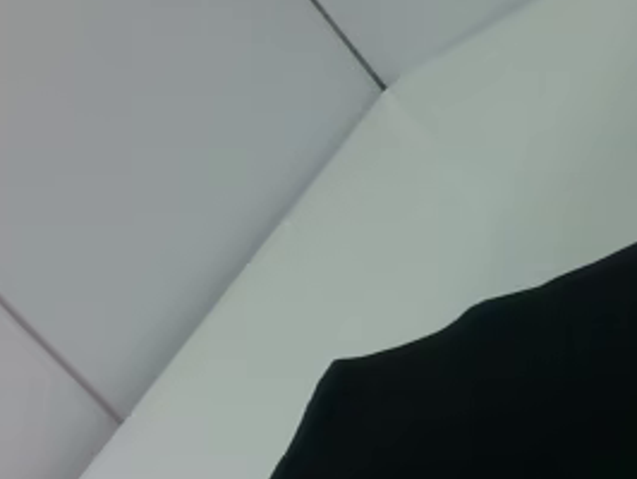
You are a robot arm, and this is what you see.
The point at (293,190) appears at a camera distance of 1.161 m.
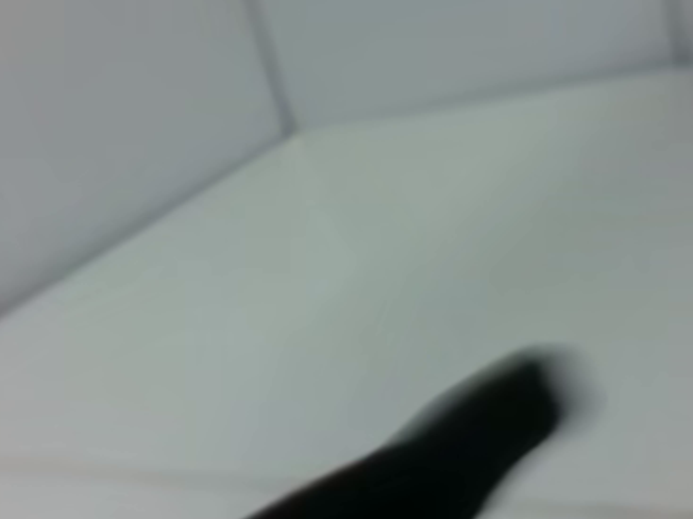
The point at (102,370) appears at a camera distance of 0.711 m.
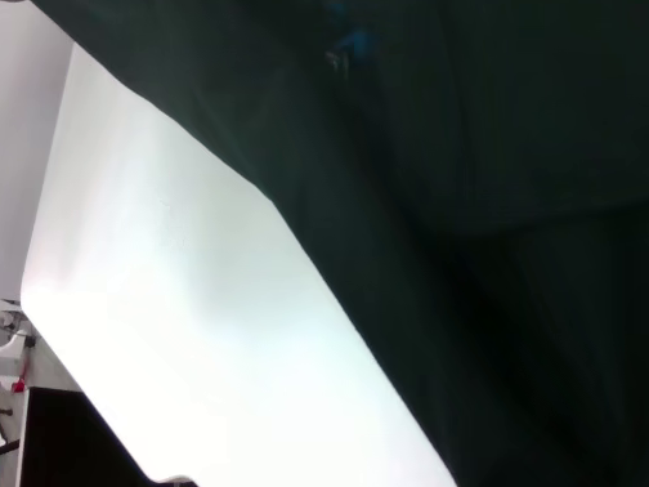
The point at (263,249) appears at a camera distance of 0.410 m.
